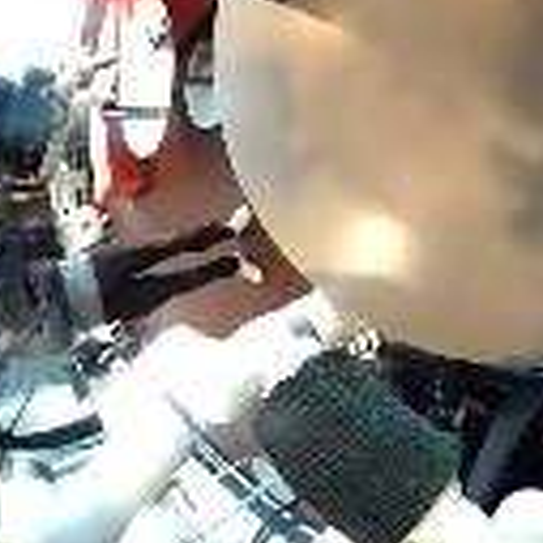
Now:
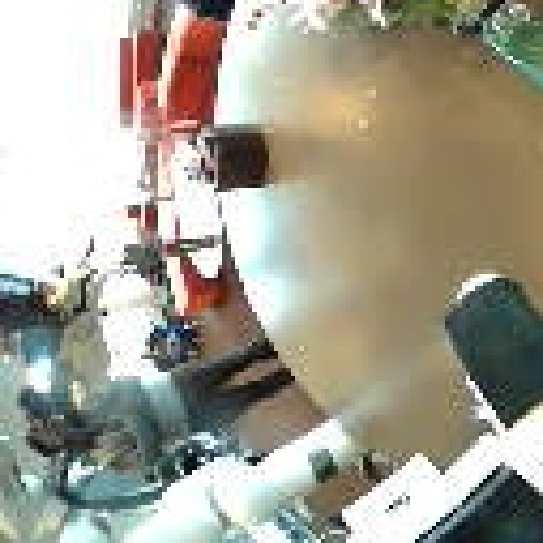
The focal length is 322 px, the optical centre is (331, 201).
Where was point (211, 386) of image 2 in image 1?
[128, 274]
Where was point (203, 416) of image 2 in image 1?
[113, 306]
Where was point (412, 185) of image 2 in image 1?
[527, 4]
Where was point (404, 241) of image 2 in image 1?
[502, 59]
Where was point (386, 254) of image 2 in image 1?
[474, 72]
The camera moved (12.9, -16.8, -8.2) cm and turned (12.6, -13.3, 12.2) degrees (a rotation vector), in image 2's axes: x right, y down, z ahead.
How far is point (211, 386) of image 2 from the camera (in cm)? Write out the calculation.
Same point in image 1: (128, 274)
Lens distortion: too large to triangulate
Depth by eye ≈ 145.7 cm
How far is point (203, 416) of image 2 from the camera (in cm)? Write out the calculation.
Same point in image 1: (113, 306)
Lens distortion: too large to triangulate
Depth by eye ≈ 133.5 cm
